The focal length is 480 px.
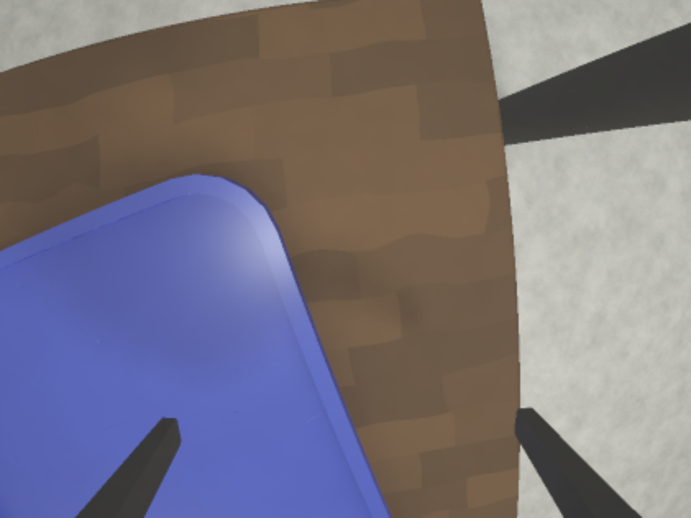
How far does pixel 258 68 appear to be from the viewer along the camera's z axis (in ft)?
0.613

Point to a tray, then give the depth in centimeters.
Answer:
(135, 354), 20.4 centimeters

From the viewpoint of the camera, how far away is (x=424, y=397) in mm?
215

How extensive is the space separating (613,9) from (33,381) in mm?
1185

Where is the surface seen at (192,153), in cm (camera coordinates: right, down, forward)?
(-6.5, -4.4, 19.2)

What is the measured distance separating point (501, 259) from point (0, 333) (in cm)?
24.8

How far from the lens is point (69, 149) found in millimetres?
189

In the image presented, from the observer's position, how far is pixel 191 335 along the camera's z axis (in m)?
0.203

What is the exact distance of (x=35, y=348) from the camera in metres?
0.202

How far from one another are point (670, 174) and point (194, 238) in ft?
3.678

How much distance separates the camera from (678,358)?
1.017 meters

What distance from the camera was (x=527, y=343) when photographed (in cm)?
98.5

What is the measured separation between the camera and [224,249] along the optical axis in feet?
0.645

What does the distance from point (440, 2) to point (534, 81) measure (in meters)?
0.824

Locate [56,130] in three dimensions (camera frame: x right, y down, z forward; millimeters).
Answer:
(-133, -57, 187)
